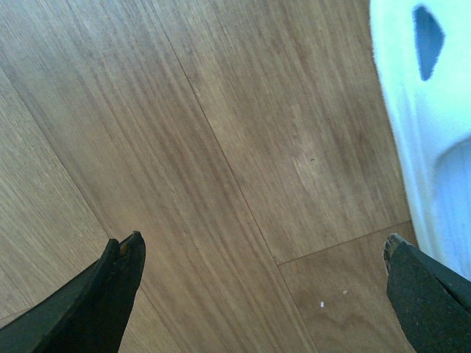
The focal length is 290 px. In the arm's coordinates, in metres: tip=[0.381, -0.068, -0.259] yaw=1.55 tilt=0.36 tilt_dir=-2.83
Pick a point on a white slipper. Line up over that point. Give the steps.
White slipper: pixel (421, 37)
Spot straight below the gripper: (264, 190)
Gap right in the image ≈ 0.061 m
Gap up in the image ≈ 0.077 m
Image right, in the arm's axes = (cos(yaw), sin(yaw)) = (cos(1.55), sin(1.55)) = (0.021, 1.000)
Image up, in the arm's axes = (-sin(yaw), cos(yaw)) = (-1.000, 0.021)
Move = gap right × image right + gap up × image up = 0.061 × (0.021, 1.000) + 0.077 × (-1.000, 0.021) = (-0.076, 0.063) m
Goal = tip + move = (0.381, -0.068) + (-0.076, 0.063) = (0.305, -0.005) m
Length of the move = √((-0.076)² + 0.063²) = 0.099 m
Lined up before moving (within 0.02 m)? 0.099 ≥ 0.02, so no
